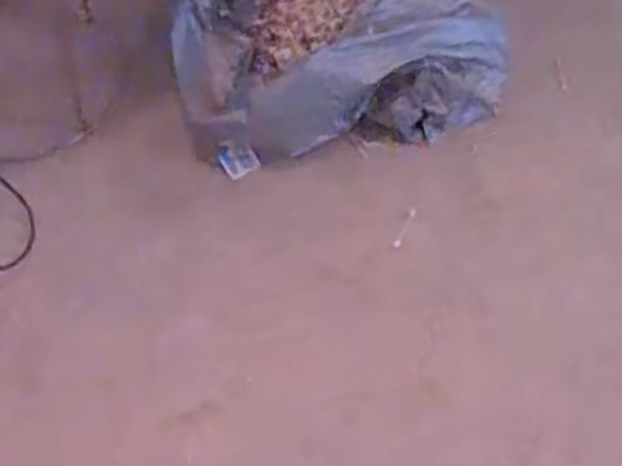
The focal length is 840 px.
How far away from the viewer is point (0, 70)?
1.32 m

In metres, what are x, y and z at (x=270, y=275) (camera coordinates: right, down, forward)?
(-0.050, 0.051, 1.035)

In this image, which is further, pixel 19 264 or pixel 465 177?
pixel 465 177

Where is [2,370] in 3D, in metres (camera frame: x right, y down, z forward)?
(-0.359, 0.160, 0.991)

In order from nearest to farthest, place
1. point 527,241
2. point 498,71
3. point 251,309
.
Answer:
point 251,309, point 527,241, point 498,71

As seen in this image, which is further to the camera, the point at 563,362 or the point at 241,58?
the point at 241,58

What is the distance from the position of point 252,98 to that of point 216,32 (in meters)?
0.18

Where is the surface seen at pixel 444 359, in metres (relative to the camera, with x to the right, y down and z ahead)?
(0.156, 0.147, 0.990)

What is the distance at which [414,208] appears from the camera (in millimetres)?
1149

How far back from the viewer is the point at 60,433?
3.030 ft

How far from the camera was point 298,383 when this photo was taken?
0.95 m

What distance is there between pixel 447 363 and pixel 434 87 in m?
0.43

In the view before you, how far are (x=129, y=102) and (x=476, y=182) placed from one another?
20.73 inches

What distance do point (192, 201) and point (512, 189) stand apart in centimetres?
44.3

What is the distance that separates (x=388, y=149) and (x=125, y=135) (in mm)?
384

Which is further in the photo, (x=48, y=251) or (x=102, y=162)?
(x=102, y=162)

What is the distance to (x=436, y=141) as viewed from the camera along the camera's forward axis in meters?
1.22

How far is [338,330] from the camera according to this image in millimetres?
984

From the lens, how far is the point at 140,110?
4.143 feet

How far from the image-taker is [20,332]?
101.9cm

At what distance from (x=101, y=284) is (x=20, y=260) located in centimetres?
11.1

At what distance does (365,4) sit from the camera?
4.189 feet

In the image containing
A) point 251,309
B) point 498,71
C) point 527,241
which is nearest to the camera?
point 251,309
